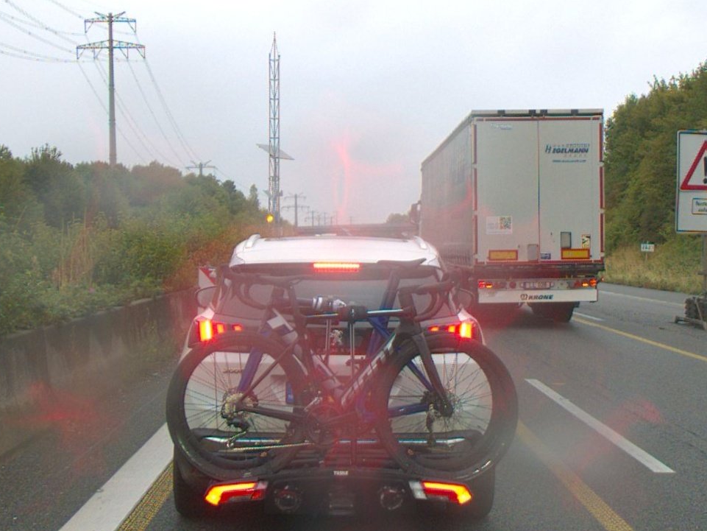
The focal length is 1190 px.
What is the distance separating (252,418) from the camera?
548cm

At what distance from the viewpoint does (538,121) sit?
2472 centimetres

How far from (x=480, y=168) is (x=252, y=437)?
57.5 ft

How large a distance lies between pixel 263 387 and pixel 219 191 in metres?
12.5

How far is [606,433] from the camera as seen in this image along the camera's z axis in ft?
33.1

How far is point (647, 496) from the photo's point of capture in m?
7.44

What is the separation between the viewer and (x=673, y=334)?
21700 mm

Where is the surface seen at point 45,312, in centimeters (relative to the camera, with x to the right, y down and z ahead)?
(-262, 38, 1016)

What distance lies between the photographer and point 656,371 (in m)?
15.1

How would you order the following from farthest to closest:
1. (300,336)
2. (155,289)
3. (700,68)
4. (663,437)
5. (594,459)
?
(700,68) > (155,289) > (663,437) > (594,459) > (300,336)

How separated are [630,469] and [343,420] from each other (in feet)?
12.1

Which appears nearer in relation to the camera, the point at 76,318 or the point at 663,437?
the point at 663,437

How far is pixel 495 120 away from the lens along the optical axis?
22.6 meters

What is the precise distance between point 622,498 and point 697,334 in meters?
14.9

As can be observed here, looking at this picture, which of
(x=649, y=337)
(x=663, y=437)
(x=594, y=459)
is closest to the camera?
(x=594, y=459)

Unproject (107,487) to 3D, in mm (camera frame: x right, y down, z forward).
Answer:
(-1598, 1368, 7738)

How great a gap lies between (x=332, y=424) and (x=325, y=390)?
0.39 meters

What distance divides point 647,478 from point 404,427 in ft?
8.85

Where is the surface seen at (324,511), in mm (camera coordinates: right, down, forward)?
(-133, 1065, 5426)

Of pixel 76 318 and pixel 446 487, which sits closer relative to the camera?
pixel 446 487

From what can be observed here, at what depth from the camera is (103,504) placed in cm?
720

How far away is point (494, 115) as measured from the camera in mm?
22612

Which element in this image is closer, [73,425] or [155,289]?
[73,425]
